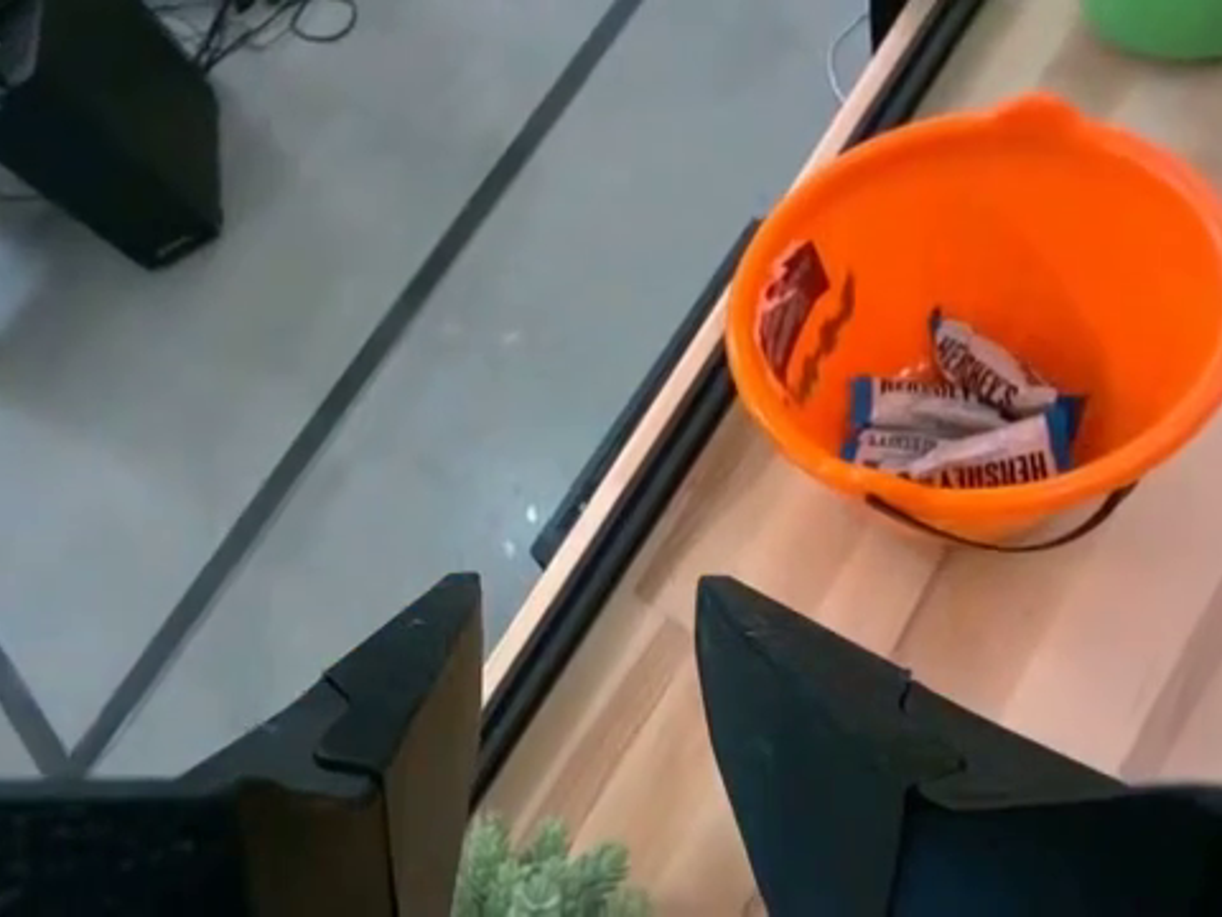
Q: Ignore everything else; how wide is the orange pail?
A: 16.6 cm
